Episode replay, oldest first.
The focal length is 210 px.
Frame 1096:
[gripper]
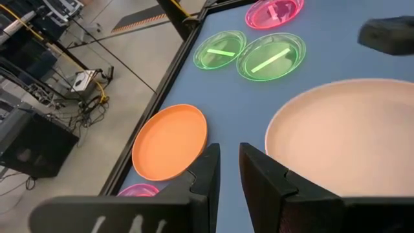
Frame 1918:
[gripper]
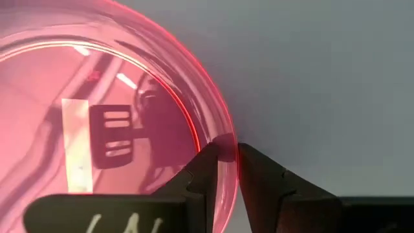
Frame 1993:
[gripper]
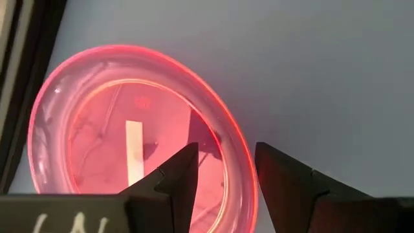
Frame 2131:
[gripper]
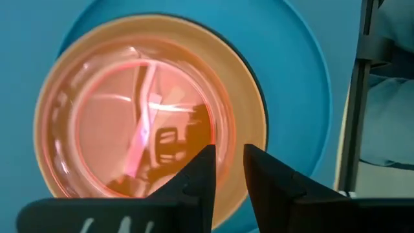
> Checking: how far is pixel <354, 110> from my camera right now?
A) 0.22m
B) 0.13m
A) 0.22m
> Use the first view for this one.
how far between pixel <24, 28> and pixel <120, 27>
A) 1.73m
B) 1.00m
A) 1.73m
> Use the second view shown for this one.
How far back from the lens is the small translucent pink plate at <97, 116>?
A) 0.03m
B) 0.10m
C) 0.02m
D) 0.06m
B) 0.10m
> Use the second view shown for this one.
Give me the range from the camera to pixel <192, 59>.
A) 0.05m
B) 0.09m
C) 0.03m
B) 0.09m
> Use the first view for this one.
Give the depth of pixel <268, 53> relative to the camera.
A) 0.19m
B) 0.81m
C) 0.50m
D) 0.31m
C) 0.50m
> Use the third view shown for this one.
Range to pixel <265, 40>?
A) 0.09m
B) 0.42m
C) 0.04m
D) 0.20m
A) 0.09m
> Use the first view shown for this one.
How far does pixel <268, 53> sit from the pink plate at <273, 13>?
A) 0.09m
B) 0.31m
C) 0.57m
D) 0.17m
D) 0.17m
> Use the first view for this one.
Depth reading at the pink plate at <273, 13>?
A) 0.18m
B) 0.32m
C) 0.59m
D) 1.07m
C) 0.59m
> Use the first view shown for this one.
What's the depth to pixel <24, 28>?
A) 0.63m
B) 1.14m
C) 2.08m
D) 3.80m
C) 2.08m
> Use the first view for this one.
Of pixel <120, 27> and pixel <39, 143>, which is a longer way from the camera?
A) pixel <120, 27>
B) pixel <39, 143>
A) pixel <120, 27>
